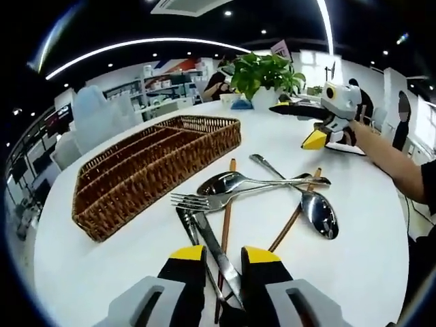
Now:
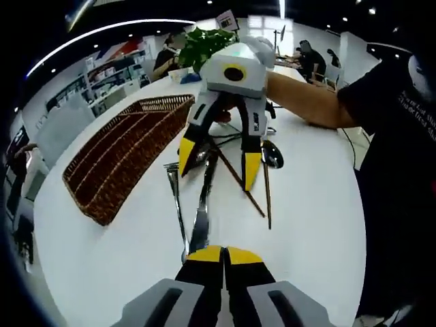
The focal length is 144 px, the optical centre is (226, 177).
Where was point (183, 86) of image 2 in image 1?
[233, 111]
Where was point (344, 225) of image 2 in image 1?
out of view
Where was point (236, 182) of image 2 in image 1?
hidden
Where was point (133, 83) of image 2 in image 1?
[187, 100]
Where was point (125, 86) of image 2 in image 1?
[179, 102]
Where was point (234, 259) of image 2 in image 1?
on the gripper
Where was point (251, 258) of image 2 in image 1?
on the gripper
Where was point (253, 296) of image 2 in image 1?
on the gripper
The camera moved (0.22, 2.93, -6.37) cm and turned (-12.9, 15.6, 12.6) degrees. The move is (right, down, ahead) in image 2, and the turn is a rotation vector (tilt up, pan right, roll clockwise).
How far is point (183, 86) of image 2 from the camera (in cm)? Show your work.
In image 1: (233, 111)
Lens distortion: too large to triangulate
Estimated depth ≈ 57.9 cm
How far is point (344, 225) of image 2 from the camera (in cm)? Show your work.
In image 1: out of view, so can't triangulate
Estimated depth ≈ 14.3 cm
